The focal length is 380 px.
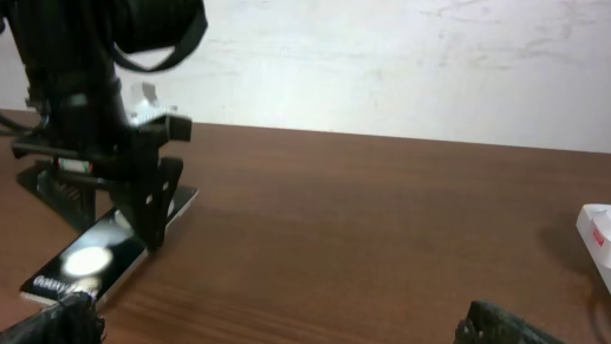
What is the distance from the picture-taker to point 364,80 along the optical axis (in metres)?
0.593

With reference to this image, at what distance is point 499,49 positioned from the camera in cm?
52.9

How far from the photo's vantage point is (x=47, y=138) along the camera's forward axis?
0.265m

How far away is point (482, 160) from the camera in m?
0.540

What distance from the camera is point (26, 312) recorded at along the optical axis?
1.031 ft

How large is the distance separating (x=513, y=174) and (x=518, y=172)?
0.037 feet

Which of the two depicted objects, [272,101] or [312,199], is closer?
[312,199]

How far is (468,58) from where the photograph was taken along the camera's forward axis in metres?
0.543

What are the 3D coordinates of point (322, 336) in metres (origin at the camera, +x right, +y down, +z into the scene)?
(0.012, 0.126, 0.293)

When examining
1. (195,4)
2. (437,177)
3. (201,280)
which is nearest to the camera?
(195,4)

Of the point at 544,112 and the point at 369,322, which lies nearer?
the point at 369,322

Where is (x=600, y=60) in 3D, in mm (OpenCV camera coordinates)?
(375, -141, 507)

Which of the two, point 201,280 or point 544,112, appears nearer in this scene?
point 201,280

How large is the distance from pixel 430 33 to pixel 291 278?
39.4 centimetres

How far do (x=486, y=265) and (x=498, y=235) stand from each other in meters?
0.052

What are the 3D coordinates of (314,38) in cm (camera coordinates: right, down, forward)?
(1.3, -20.2, 58.3)

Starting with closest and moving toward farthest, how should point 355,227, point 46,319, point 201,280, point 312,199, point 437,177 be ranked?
point 46,319
point 201,280
point 355,227
point 312,199
point 437,177

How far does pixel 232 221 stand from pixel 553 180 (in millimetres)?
398

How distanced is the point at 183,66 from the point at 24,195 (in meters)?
0.320

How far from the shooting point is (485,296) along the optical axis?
0.327 m

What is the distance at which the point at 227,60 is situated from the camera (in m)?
0.633

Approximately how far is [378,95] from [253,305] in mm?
392

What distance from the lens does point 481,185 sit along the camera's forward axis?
48.4 cm
